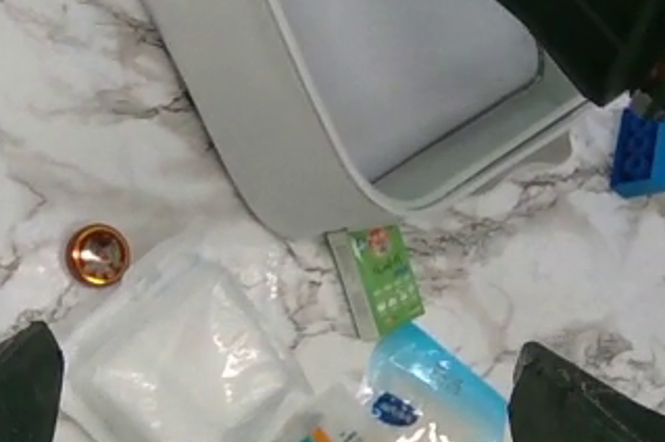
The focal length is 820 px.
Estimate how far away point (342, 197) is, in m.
0.331
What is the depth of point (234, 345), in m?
0.351
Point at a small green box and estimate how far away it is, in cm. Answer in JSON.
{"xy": [380, 284], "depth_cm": 40.8}
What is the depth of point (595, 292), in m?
0.536
